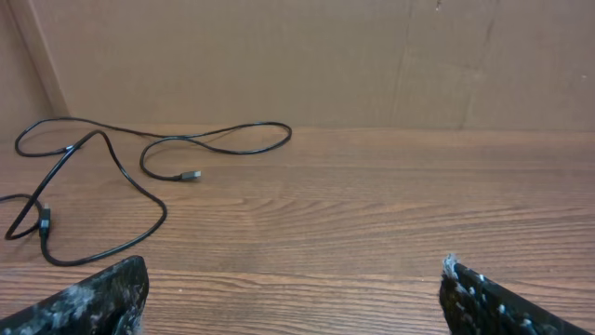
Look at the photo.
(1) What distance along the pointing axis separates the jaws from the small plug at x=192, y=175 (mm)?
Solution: Around 313 mm forward.
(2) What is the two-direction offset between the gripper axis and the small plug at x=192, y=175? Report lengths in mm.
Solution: Move 151 mm to the left and 127 mm down.
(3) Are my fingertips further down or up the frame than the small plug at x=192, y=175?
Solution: The fingertips are further down in the frame.
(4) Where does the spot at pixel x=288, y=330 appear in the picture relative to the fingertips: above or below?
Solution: The spot at pixel x=288, y=330 appears below the fingertips in the picture.
